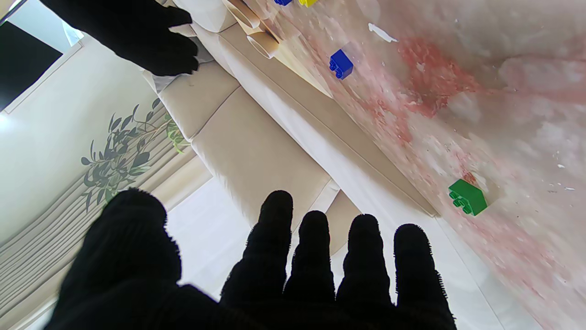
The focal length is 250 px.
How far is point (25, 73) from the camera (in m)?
2.628
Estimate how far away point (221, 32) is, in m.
0.817
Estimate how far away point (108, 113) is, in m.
0.793
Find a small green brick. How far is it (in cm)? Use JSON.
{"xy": [467, 195], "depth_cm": 29.9}
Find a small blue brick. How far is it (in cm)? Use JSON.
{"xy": [340, 63], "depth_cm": 37.3}
